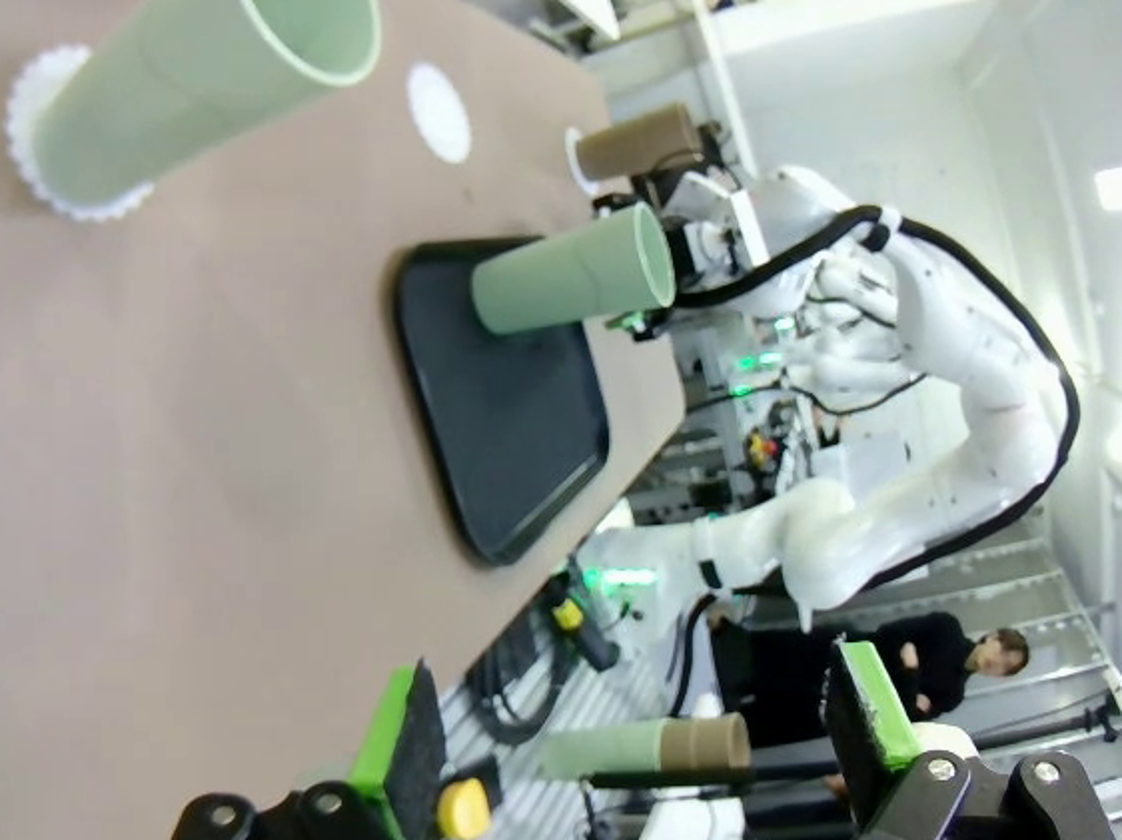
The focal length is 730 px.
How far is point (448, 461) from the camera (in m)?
0.52
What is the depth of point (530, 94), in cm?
83.0
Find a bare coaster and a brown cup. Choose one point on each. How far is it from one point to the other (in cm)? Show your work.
Bare coaster: pixel (438, 112), depth ~ 61.8 cm
Brown cup: pixel (643, 136), depth ~ 88.6 cm
Difference across the image ~ 22.7 cm
Depth difference = 88.6 - 61.8 = 26.8 cm
Distance = sqrt(difference across the image**2 + depth difference**2) = sqrt(22.7**2 + 26.8**2) = 35.1 cm
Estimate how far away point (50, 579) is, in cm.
24.4
